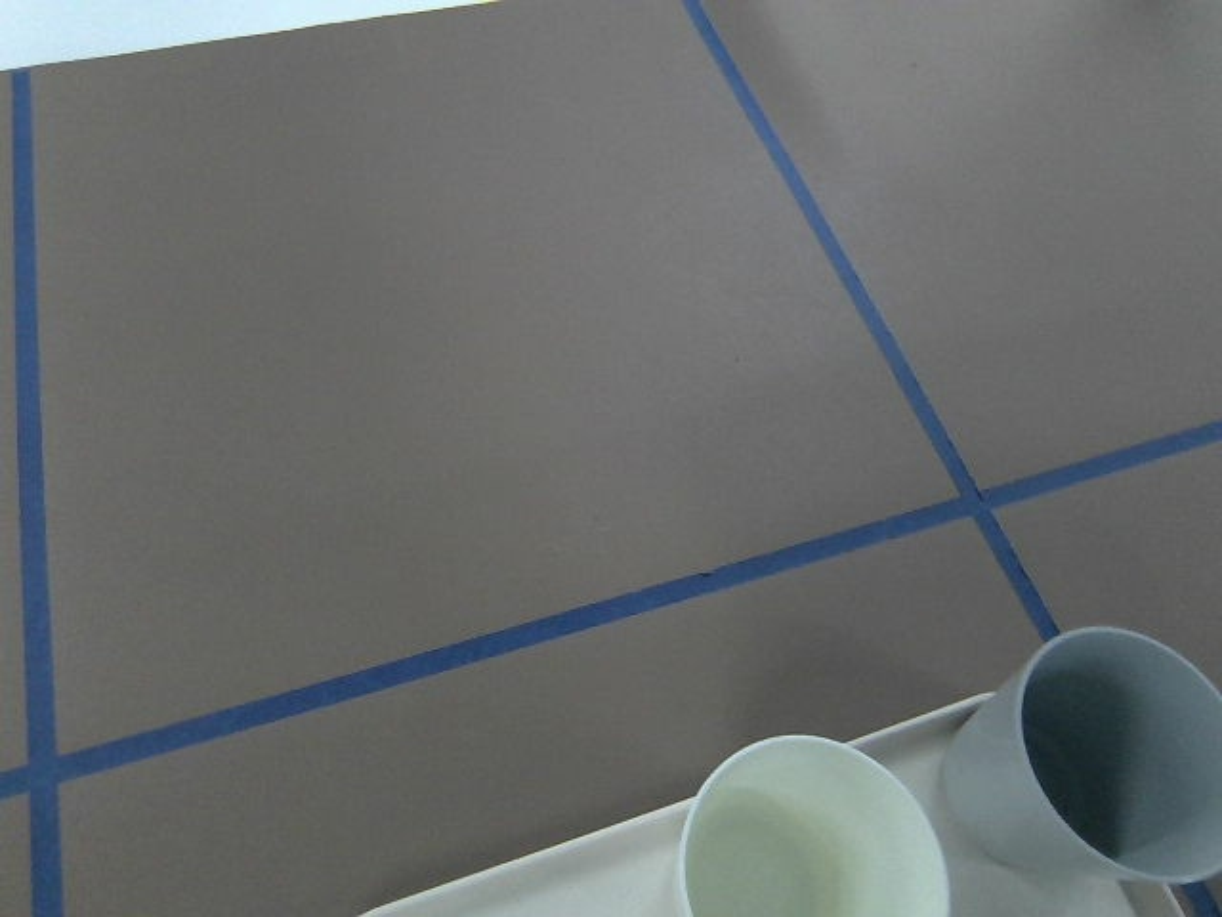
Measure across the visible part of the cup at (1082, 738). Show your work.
Real span ≈ 7.6 cm
Edges: (1082, 629), (1082, 872)
Span in the image = 872 − 629 = 243 px
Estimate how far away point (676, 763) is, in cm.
34.5
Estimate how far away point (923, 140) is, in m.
0.53
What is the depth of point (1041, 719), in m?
0.35
